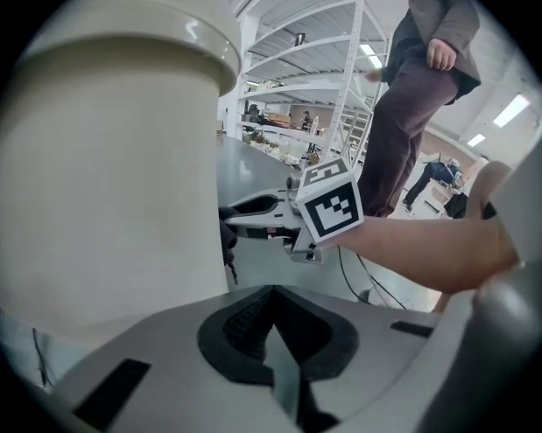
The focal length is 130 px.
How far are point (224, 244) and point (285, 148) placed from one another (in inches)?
98.72

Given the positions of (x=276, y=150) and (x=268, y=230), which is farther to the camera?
(x=276, y=150)

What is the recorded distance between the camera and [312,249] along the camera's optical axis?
0.536ft

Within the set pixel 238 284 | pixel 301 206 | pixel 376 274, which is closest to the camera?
pixel 301 206

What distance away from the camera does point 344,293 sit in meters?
0.34

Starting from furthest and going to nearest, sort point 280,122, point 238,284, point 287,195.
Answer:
point 280,122, point 238,284, point 287,195

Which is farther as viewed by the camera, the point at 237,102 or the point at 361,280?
the point at 237,102

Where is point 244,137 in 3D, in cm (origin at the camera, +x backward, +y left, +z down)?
(-229.7, 50.0, -151.3)

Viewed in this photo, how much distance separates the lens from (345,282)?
36.9 cm

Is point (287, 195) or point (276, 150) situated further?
point (276, 150)

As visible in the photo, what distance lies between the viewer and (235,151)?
4.684 ft

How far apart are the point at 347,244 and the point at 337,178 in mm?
115

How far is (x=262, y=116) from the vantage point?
6.048 ft

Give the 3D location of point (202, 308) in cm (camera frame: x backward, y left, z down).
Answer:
(-6.1, 3.9, 5.2)

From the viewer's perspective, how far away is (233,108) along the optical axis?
6.148ft

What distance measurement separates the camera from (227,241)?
0.588 ft

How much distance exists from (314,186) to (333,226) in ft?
0.16

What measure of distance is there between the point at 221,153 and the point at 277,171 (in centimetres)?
71.5

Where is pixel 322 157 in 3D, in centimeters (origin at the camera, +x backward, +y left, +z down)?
(-91.1, -38.7, -45.0)

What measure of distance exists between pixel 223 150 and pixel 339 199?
162.6 centimetres

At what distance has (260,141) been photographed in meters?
2.20

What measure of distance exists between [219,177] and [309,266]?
2.508ft

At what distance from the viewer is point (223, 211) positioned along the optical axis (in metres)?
0.20
